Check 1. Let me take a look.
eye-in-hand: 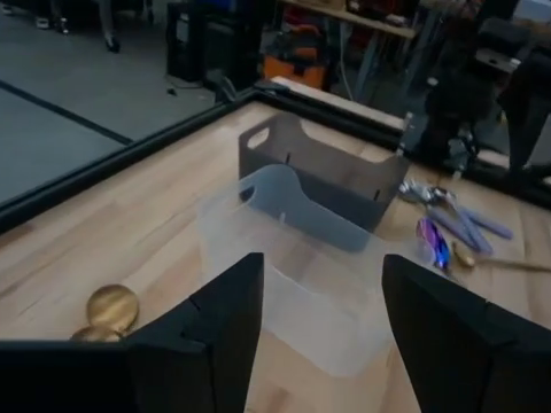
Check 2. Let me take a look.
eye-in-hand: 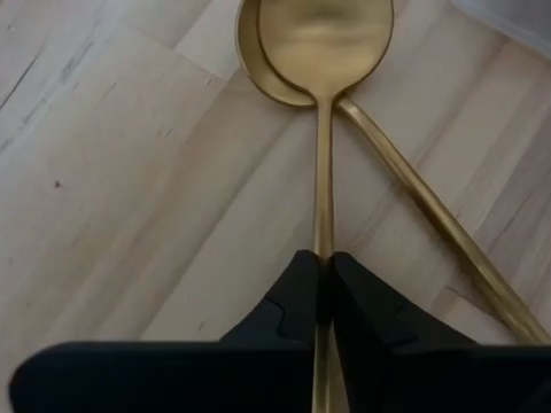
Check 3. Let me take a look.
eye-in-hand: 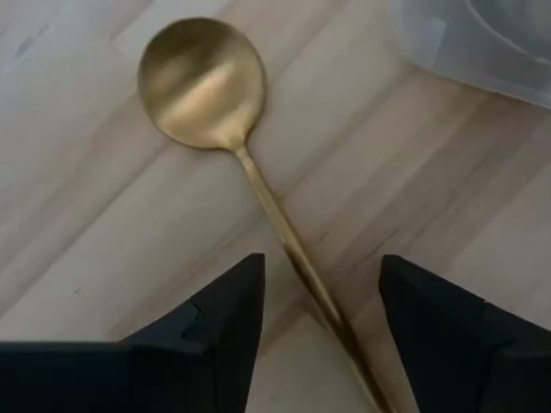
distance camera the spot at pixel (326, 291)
4.1 in
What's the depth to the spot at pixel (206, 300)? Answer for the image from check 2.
3.9 in
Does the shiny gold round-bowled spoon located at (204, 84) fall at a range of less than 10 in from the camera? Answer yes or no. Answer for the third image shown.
yes
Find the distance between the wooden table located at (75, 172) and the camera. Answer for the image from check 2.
4.3 in
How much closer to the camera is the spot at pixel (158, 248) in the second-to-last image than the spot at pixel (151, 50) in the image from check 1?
134.0 in
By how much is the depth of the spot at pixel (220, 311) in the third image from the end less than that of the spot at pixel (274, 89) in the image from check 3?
1.9 in
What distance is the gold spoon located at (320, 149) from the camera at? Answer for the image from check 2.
3.9 in
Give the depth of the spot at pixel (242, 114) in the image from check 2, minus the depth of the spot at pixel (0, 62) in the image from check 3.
-1.2 in
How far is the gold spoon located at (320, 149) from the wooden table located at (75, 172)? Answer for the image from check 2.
2.8 in
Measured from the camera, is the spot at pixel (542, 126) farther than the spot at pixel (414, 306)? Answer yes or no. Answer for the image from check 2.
yes
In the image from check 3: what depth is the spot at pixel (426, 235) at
4.0 in
